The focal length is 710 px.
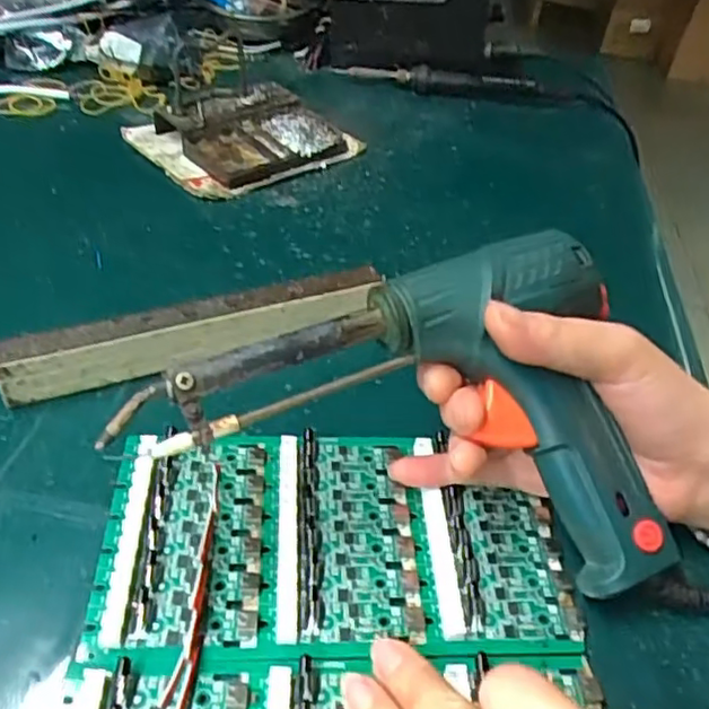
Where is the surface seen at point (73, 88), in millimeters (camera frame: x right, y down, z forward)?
(-234, -222, 591)

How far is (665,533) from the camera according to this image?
273mm

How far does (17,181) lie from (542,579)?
0.416 metres

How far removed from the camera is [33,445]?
1.050ft

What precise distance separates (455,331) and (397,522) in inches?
3.58

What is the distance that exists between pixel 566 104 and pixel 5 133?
465 mm

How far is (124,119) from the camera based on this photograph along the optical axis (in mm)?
559

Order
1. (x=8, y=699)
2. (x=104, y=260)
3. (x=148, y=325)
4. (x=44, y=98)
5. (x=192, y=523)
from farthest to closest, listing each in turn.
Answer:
1. (x=44, y=98)
2. (x=104, y=260)
3. (x=148, y=325)
4. (x=192, y=523)
5. (x=8, y=699)

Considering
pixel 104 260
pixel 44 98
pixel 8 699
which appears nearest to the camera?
pixel 8 699

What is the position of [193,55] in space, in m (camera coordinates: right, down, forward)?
(-0.140, -0.259, 0.615)

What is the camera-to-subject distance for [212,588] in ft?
0.906

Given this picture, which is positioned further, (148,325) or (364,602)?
(148,325)

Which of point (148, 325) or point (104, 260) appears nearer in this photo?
point (148, 325)

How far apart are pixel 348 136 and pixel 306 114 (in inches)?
1.75

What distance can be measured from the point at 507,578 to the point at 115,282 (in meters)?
0.272

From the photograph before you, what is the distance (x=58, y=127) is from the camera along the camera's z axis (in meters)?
0.544

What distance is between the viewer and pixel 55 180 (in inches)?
19.12

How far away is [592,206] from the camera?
24.42 inches

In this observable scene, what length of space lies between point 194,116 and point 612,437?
39.1 centimetres

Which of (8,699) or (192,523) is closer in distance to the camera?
(8,699)

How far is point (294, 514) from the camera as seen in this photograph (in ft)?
0.984

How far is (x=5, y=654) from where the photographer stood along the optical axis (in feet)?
0.827

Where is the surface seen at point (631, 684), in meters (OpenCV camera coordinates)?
(0.103, 0.123, 0.263)
